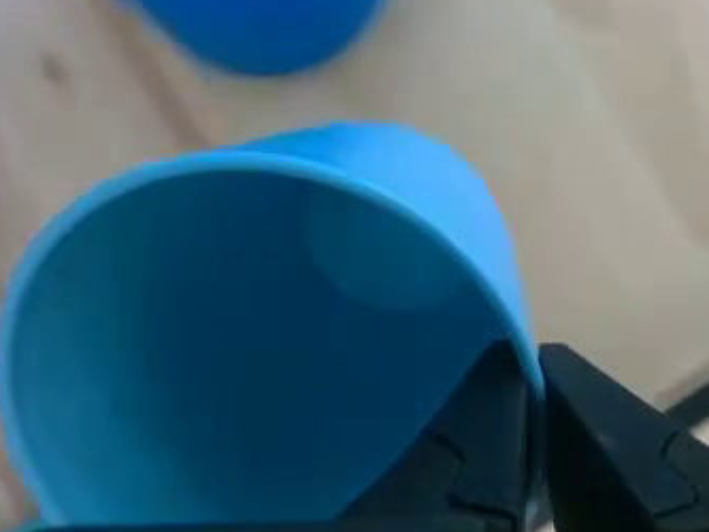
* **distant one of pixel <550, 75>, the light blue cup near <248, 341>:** pixel <550, 75>
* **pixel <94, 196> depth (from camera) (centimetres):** 9.8
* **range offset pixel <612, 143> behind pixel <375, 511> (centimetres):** 16.9
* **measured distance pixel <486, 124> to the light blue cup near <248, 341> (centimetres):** 12.1
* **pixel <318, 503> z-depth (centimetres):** 13.4
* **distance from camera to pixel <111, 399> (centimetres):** 12.6
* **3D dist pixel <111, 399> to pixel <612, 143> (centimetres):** 17.8
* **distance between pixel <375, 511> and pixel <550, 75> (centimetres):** 20.3
